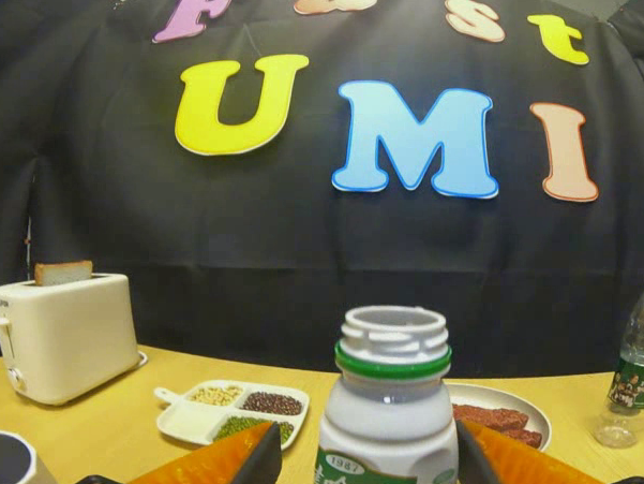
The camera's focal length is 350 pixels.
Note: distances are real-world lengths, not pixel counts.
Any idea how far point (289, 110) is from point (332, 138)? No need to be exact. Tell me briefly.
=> Somewhere around 5 in.
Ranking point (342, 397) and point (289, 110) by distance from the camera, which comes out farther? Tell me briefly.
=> Point (289, 110) is further away.
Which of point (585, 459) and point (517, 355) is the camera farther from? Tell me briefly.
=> Point (517, 355), by depth.
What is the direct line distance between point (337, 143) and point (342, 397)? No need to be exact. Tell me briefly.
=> My estimate is 26 in.
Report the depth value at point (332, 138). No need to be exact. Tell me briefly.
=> Somewhere near 28 in.
